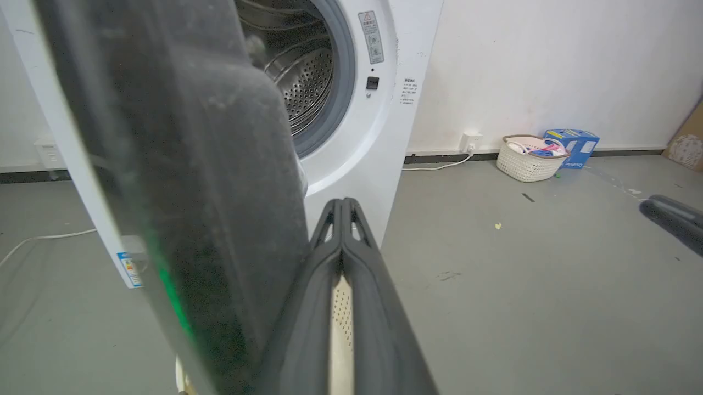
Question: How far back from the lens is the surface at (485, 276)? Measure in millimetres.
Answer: Around 770 mm.

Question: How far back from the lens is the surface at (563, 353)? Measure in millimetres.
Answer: Around 594 mm.

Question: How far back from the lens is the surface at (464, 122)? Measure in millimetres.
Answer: Around 1259 mm.

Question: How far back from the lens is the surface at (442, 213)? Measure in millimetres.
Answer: Around 1001 mm.

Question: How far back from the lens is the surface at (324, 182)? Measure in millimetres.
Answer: Around 572 mm.

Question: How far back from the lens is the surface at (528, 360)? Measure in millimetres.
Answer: Around 577 mm.

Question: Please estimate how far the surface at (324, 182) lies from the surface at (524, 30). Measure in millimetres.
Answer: Around 1127 mm.

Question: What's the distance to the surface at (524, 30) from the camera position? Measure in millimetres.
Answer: Around 1068 mm.

